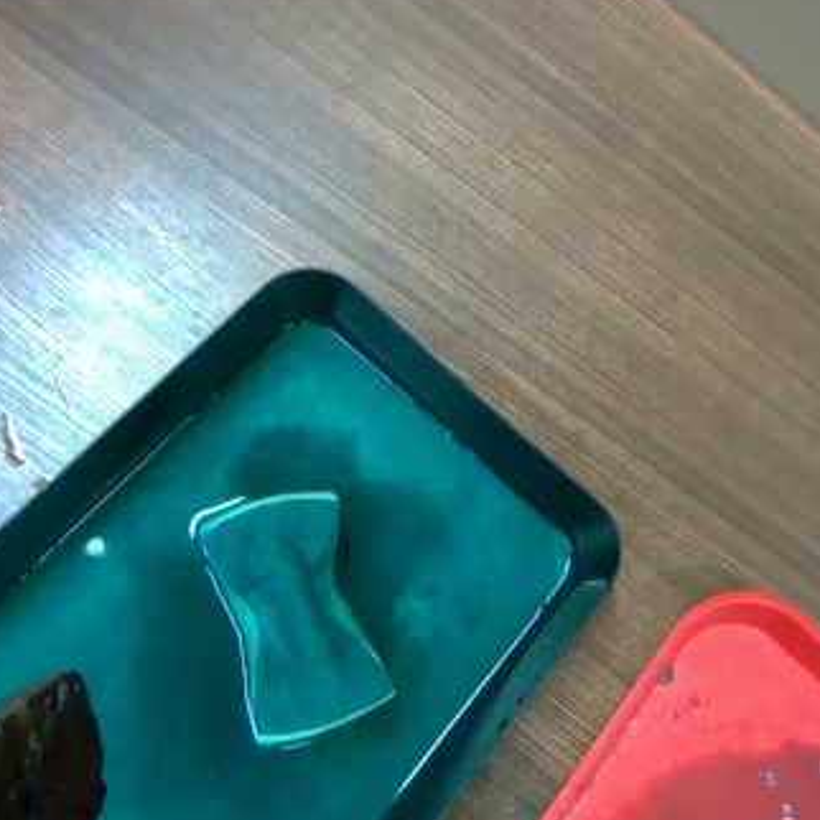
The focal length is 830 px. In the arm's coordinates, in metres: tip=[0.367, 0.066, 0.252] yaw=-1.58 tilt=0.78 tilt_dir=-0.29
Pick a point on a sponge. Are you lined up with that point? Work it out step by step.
Sponge: pixel (291, 612)
Going straight down, the gripper lands at: (350, 681)
Offset right in the image ~ -0.023 m
Offset up in the image ~ 0.025 m
Image right, in the arm's axes = (cos(yaw), sin(yaw)) = (cos(-1.58), sin(-1.58)) = (-0.009, -1.000)
Image up, in the arm's axes = (-sin(yaw), cos(yaw)) = (1.000, -0.009)
Move = offset right * image right + offset up * image up = -0.023 * (-0.009, -1.000) + 0.025 * (1.000, -0.009) = (0.025, 0.023) m
New position = tip + move = (0.367, 0.066) + (0.025, 0.023) = (0.392, 0.089) m
Distance to move = sqrt(0.025**2 + 0.023**2) = 0.034 m
Lined up (within 0.02 m)? 0.034 >= 0.02, so no
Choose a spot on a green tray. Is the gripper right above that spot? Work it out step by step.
Green tray: pixel (452, 564)
Going straight down, the gripper lands at: (350, 681)
Offset right in the image ~ 0.044 m
Offset up in the image ~ 0.049 m
Image right, in the arm's axes = (cos(yaw), sin(yaw)) = (cos(-1.58), sin(-1.58)) = (-0.009, -1.000)
Image up, in the arm's axes = (-sin(yaw), cos(yaw)) = (1.000, -0.009)
Move = offset right * image right + offset up * image up = 0.044 * (-0.009, -1.000) + 0.049 * (1.000, -0.009) = (0.049, -0.044) m
New position = tip + move = (0.367, 0.066) + (0.049, -0.044) = (0.416, 0.022) m
Distance to move = sqrt(0.049**2 + (-0.044)**2) = 0.066 m
Lined up (within 0.02 m)? 0.066 >= 0.02, so no
